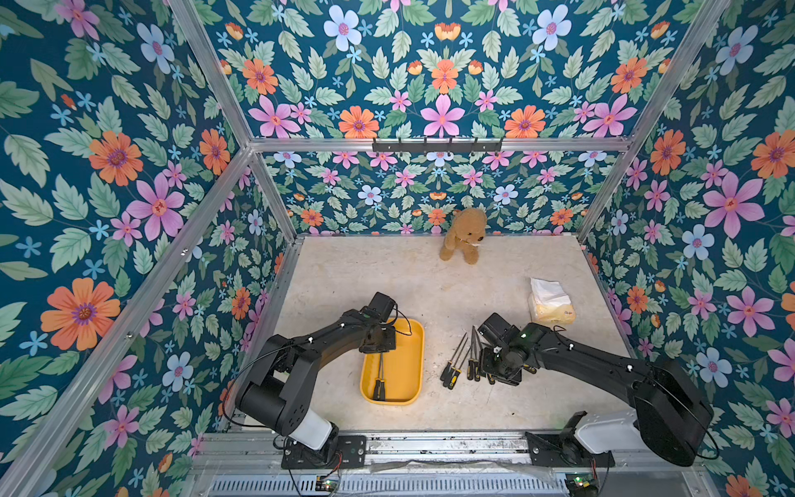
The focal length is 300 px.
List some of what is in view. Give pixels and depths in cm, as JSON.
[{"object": "white ventilation grille", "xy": [220, 486], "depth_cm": 71.4}, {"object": "brown teddy bear", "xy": [466, 233], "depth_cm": 101.8}]
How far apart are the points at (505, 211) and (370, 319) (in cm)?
75.0
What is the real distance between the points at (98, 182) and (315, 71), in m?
0.536
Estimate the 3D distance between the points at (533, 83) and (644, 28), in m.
0.262
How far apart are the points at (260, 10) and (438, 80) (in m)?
0.446
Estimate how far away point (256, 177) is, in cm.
102.1
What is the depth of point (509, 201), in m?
1.149
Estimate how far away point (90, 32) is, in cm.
52.3
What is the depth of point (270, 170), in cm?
103.8
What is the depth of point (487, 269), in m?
1.124
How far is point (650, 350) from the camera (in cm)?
91.1
